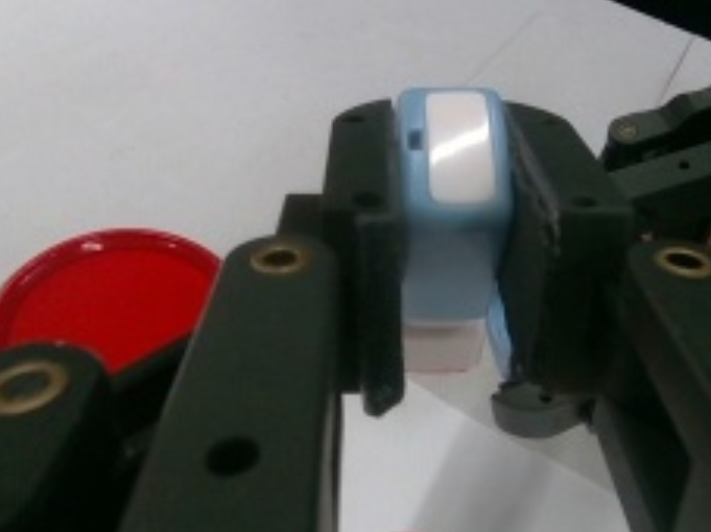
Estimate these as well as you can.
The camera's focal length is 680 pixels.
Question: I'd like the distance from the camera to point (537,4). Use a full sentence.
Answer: Along the camera's viewing axis, point (537,4) is 425 mm out.

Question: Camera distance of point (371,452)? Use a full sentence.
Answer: The range from the camera to point (371,452) is 211 mm.

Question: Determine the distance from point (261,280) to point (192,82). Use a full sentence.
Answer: A straight line from point (261,280) to point (192,82) would be 264 mm long.

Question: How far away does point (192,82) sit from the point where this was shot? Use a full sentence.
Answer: The distance from the camera to point (192,82) is 315 mm.

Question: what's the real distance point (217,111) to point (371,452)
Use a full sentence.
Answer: distance from point (217,111) to point (371,452) is roughly 171 mm

